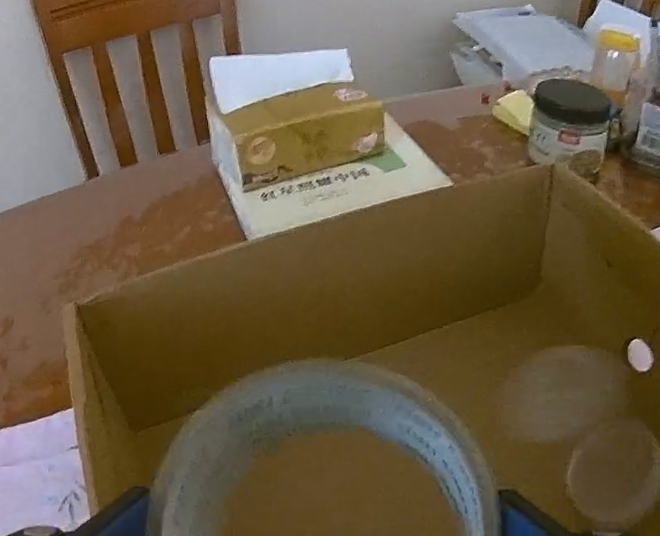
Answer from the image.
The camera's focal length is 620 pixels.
Tell me the depth offset from the spot at pixel (75, 327) to the spot at pixel (240, 152).
21.3 centimetres
closest to cam between the spot at pixel (624, 319) and the spot at pixel (187, 27)?
the spot at pixel (624, 319)
From this vantage point, how far off is the spot at pixel (532, 174)?
35.1 centimetres
Estimate the real-world distance between the spot at pixel (624, 319) and the spot at pixel (116, 73).
107.5 centimetres
